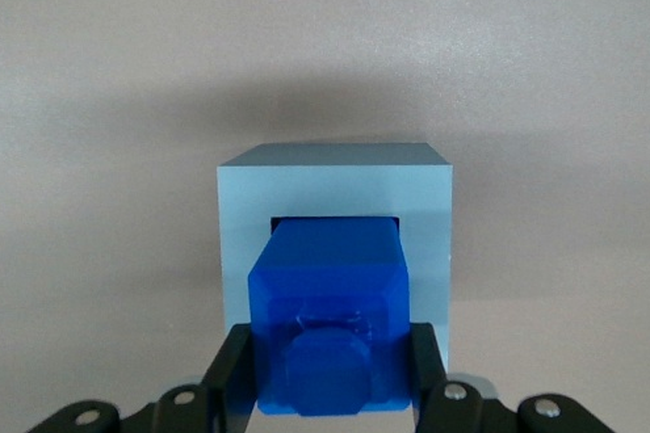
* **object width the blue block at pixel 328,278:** 43 millimeters.
